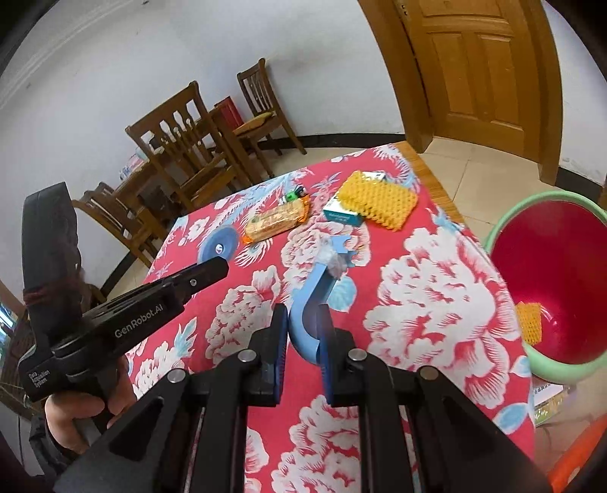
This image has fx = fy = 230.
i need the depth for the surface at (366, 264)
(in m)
0.230 m or so.
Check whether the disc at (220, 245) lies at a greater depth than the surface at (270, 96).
no
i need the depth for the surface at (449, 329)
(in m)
About 0.151 m from the camera.
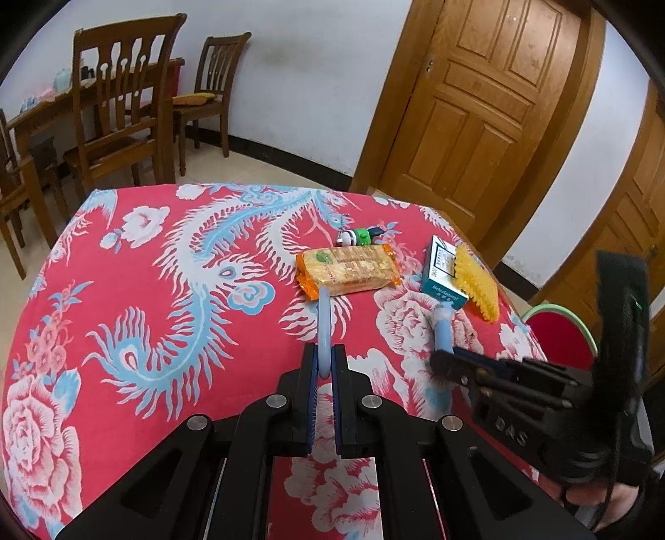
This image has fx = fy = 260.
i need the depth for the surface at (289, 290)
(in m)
0.210 m or so.
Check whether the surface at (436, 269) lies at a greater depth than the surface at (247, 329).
yes
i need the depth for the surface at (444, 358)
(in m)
About 0.168 m from the camera.
